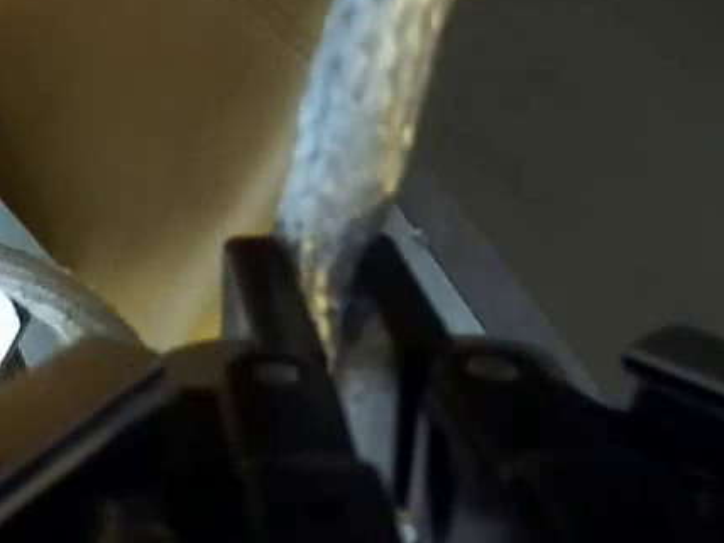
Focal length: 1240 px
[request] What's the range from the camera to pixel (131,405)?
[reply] It's 12.0 cm away.
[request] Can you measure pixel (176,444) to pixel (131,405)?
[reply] That's roughly 0.9 cm.
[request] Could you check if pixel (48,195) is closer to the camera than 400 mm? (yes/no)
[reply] no
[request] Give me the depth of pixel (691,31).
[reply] The camera is 99.8 cm from pixel (691,31).
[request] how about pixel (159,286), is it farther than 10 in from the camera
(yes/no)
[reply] yes
